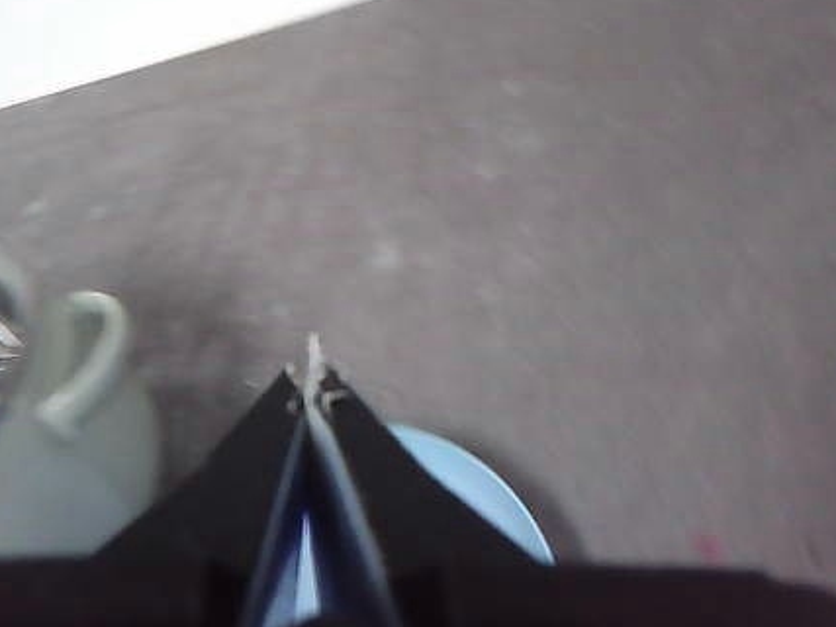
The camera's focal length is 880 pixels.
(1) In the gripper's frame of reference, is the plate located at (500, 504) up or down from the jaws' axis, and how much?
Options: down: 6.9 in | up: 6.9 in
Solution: down: 6.9 in
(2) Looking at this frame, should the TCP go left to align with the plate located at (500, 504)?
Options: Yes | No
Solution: No
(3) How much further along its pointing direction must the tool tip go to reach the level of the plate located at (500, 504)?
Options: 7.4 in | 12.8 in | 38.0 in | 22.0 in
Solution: 7.4 in
